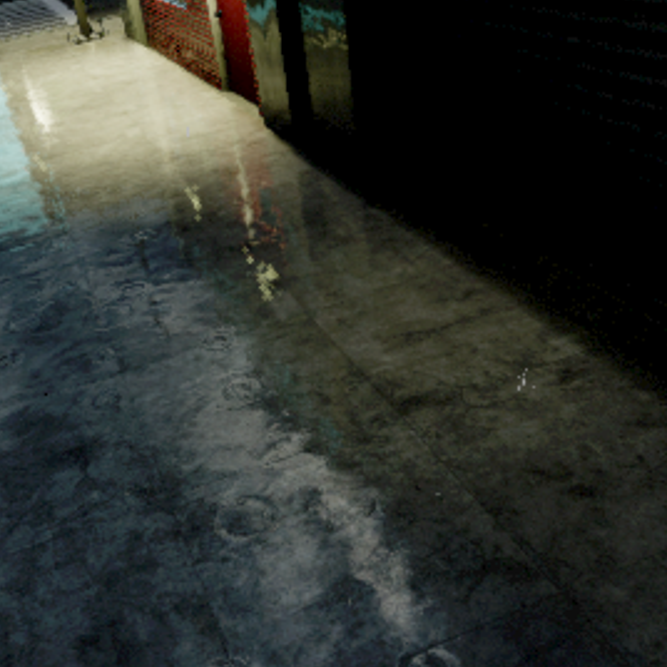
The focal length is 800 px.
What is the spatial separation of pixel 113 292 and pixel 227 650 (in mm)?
3284

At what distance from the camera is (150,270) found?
5.96 metres

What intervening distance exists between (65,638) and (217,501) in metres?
0.91

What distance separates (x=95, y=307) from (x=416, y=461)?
2782 mm

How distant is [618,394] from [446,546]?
134 cm

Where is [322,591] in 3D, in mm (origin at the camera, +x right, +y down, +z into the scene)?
(-64, 1030, 3272)

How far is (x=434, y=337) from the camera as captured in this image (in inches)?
188

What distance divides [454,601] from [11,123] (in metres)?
9.57

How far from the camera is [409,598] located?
3.21m

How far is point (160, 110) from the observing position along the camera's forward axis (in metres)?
9.95

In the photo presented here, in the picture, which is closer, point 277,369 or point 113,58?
point 277,369

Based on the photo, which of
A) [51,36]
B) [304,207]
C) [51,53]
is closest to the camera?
[304,207]

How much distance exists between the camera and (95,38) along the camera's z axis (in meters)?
15.2

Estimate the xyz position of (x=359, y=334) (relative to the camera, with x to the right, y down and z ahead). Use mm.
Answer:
(132, 1, 4881)

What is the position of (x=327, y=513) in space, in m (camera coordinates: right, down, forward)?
(-0.05, 0.80, 3.63)

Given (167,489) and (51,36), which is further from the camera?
(51,36)

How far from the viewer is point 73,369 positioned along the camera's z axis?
15.9 ft

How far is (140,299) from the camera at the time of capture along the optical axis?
5562mm

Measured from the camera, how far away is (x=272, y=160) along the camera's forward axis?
25.5 feet

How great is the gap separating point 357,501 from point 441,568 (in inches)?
20.4

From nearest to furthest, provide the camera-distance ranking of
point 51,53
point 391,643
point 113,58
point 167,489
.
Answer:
point 391,643 < point 167,489 < point 113,58 < point 51,53

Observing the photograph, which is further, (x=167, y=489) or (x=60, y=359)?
(x=60, y=359)

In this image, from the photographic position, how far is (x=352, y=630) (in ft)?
10.2
